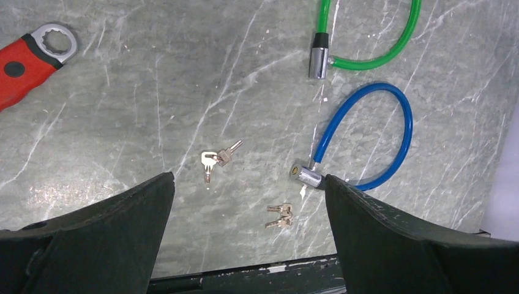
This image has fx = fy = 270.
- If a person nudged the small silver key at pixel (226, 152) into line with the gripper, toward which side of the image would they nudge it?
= right
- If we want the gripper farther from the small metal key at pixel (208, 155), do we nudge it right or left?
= right
